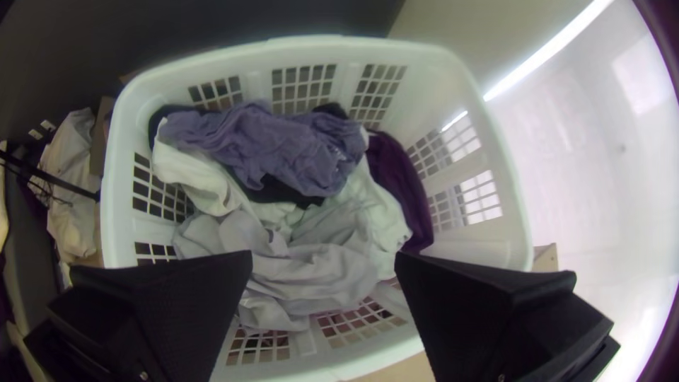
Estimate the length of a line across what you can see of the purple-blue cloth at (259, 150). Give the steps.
Actual span ≈ 12.7 cm
Endpoints: (253, 190), (267, 108)
Apparent span = √((267 − 253)² + (190 − 108)²) = 83 px
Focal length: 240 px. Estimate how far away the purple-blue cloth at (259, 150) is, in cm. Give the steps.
Distance from the camera = focal length × actual span ÷ apparent span = 240 × 12.7 ÷ 83 = 36.7 cm
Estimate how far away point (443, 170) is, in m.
0.443
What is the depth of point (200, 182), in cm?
30.0
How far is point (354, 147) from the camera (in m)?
0.443
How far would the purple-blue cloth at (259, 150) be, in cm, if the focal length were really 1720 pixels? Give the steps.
Distance from the camera = focal length × actual span ÷ apparent span = 1720 × 12.7 ÷ 83 = 263.2 cm
